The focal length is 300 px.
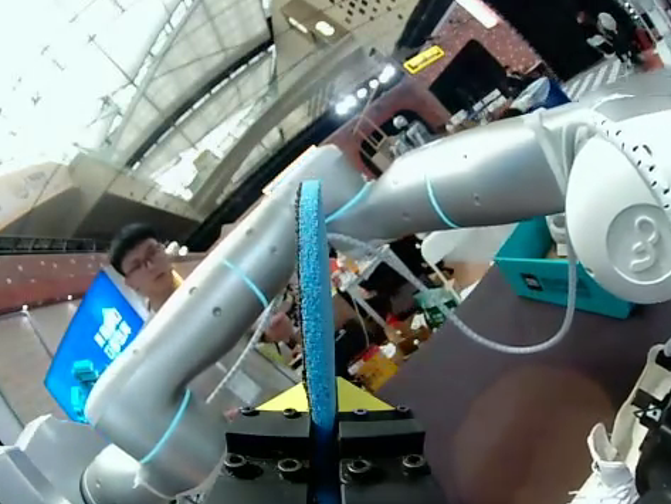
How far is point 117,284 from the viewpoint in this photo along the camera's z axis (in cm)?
103.6

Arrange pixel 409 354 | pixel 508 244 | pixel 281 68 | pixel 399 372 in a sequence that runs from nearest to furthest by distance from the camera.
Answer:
pixel 508 244, pixel 399 372, pixel 409 354, pixel 281 68

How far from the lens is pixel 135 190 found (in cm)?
519.0

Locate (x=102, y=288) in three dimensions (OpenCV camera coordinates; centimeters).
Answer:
(-103.8, 14.8, 103.3)

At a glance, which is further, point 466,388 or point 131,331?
point 131,331

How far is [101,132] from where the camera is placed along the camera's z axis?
3916mm

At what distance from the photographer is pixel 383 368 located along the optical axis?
1.95 metres

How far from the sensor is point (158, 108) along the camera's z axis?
15.321ft

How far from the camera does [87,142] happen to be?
3748 millimetres

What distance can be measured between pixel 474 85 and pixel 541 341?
6584 millimetres

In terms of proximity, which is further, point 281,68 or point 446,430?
point 281,68

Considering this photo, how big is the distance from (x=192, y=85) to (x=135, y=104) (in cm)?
127.8

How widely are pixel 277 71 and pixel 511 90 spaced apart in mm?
5256

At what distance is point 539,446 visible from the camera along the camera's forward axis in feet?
1.07

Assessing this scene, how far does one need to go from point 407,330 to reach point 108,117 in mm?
5817

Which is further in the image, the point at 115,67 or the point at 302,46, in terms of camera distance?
the point at 302,46

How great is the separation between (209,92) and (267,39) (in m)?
1.83

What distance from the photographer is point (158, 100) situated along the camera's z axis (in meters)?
4.54

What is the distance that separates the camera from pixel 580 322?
44.9 centimetres

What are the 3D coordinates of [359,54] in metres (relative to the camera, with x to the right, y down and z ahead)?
(0.582, -4.552, 5.791)

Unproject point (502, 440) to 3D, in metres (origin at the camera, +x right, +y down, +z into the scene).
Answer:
(0.310, 0.336, 0.400)

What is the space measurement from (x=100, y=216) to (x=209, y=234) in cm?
311.9

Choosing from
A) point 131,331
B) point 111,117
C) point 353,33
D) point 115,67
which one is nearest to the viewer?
point 131,331
